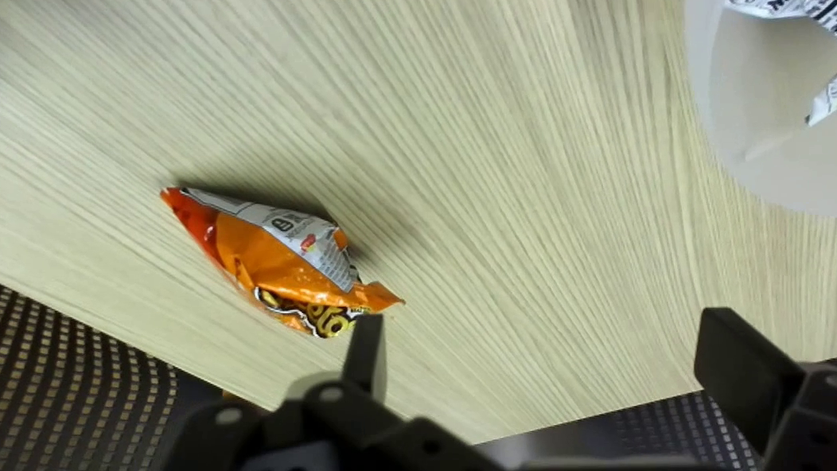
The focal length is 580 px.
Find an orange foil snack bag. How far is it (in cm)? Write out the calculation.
Location: (273, 246)
Opposite edges: (240, 289), (313, 215)
Apparent span = √((313 - 240)² + (289 - 215)²) = 104 px
True span ≈ 5.4 cm
Depth = focal length × true span / apparent span = 580 × 5.4 / 104 = 30.1 cm
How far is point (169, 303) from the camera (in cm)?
40.2
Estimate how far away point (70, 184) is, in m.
0.307
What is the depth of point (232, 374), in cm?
49.1
